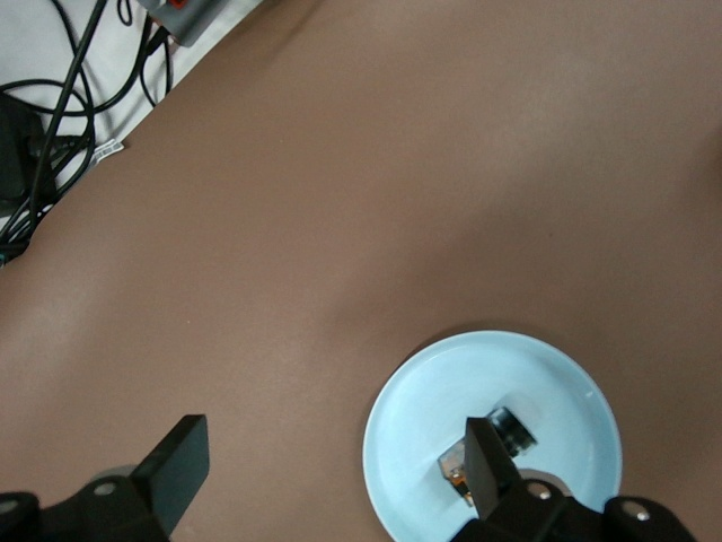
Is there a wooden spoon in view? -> Nope.
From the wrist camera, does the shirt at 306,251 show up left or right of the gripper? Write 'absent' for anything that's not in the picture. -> absent
Determine the axial distance between the fingertips and the plate at 429,407. Write 'absent' for anything that's not in the picture. -> 163 mm.
